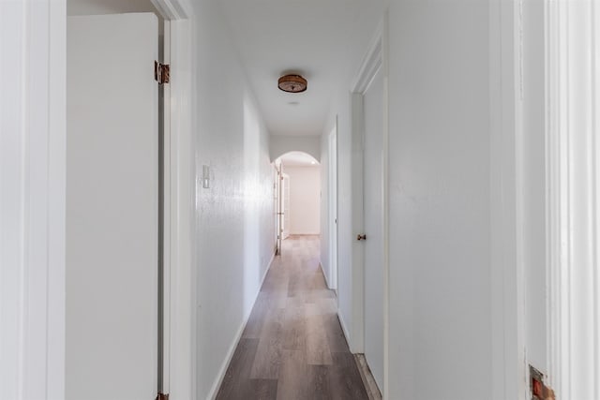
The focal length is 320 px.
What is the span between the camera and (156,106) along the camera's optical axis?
4.49 ft

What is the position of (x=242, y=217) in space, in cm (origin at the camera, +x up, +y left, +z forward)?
(-16, 52, 284)

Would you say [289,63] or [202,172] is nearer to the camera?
[202,172]

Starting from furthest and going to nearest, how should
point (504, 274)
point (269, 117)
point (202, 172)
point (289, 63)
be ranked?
point (269, 117)
point (289, 63)
point (202, 172)
point (504, 274)

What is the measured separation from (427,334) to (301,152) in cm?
478

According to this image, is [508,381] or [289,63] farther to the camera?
[289,63]

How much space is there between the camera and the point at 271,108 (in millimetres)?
4027

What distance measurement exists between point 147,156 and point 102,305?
0.67m

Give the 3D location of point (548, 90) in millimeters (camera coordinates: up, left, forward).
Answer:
(148, -336, 427)

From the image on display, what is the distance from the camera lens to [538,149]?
45 centimetres

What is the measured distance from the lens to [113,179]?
1.36 meters

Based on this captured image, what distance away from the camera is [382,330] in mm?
1830

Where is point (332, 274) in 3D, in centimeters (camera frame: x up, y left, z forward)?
(-98, -42, 413)

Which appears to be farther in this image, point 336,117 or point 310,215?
point 310,215

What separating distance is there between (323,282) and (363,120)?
273 centimetres

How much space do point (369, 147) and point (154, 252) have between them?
150cm

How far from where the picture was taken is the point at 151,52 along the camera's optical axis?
1363mm

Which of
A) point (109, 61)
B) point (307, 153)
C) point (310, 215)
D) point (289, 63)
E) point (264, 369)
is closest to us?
point (109, 61)

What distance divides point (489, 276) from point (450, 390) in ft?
1.39

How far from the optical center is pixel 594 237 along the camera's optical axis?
1.31 ft

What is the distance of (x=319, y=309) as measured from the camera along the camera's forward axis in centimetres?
336

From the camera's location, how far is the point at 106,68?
1.37m

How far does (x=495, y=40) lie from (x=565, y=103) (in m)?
0.27
